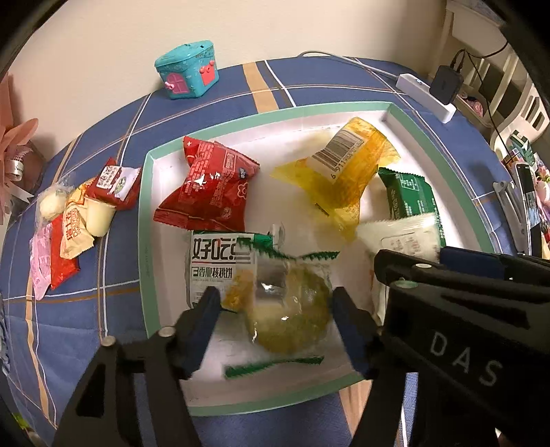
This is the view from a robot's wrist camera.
What's the camera's distance to the surface at x=116, y=266 in centimetres? Answer: 16.8 centimetres
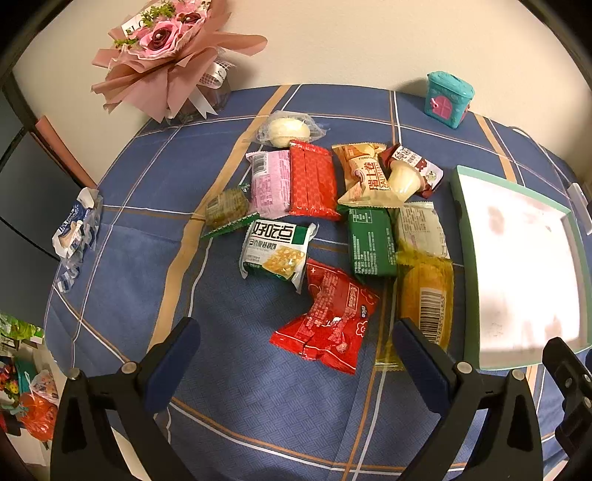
What's the camera's distance to the surface at x=317, y=188 in centimetres? Answer: 24.4 centimetres
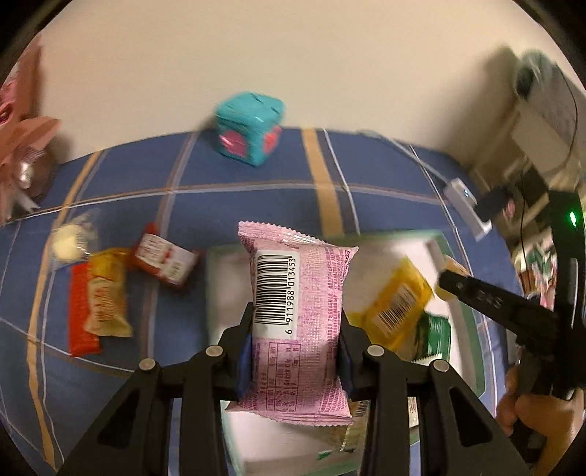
What's the camera's distance to the surface at x=334, y=88 in centimetres? Answer: 30.7 centimetres
